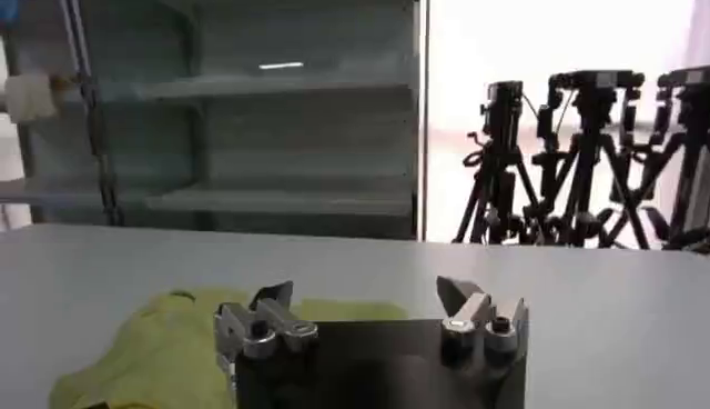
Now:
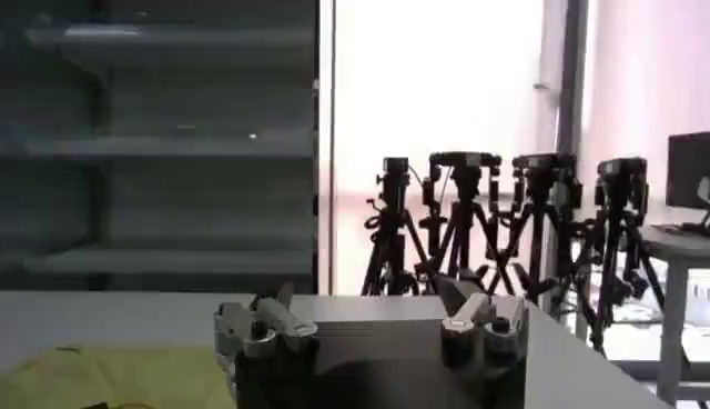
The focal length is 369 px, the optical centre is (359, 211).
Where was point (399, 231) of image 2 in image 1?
[508, 169]
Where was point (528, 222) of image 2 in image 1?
[676, 156]
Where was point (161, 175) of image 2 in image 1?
[253, 114]
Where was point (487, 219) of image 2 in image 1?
[617, 154]
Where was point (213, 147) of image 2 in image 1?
[303, 80]
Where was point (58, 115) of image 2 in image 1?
[157, 57]
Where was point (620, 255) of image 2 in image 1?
out of view
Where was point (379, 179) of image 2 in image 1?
[484, 109]
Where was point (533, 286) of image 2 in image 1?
[674, 234]
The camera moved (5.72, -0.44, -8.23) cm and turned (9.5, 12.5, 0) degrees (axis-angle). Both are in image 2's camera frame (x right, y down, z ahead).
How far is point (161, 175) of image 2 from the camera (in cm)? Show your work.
Match in image 1: (253, 114)
Lens distortion: small
Corrected for the turn = (253, 114) rotated by (-9.5, -12.5, 0) degrees = (163, 172)
Shift in y = 172 − 175 = -3 px, too small to triangulate
Estimated depth ≈ 146.9 cm
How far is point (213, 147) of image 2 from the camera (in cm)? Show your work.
Match in image 1: (303, 80)
Lens distortion: small
Corrected for the turn = (303, 80) rotated by (-9.5, -12.5, 0) degrees = (221, 140)
Shift in x = 221 − 213 = 8 px, too small to triangulate
Estimated depth ≈ 110.8 cm
